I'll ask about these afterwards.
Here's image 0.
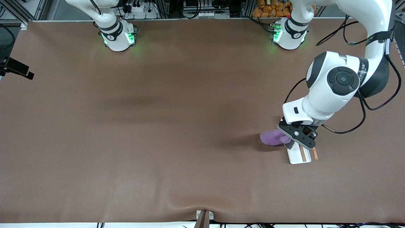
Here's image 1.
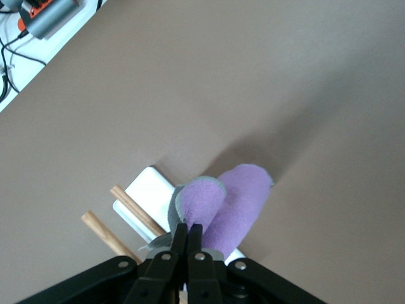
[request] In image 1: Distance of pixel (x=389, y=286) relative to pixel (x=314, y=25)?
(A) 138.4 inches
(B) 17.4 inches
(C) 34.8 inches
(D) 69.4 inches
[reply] (B) 17.4 inches
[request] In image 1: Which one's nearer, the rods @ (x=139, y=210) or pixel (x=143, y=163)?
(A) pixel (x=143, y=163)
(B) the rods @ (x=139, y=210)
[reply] (B) the rods @ (x=139, y=210)
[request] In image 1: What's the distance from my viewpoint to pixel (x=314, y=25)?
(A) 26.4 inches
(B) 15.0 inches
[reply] (B) 15.0 inches
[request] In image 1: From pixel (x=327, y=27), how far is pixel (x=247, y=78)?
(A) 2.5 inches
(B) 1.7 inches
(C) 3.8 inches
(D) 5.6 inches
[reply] (D) 5.6 inches
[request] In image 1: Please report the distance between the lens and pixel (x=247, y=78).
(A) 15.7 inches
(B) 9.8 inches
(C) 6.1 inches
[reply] (A) 15.7 inches
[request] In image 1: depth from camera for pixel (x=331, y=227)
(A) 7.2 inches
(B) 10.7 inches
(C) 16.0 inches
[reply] (C) 16.0 inches
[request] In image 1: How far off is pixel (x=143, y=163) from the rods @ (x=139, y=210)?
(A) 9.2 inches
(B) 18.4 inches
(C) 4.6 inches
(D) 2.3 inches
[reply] (C) 4.6 inches
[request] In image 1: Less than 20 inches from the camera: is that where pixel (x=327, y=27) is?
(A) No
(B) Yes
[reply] (B) Yes
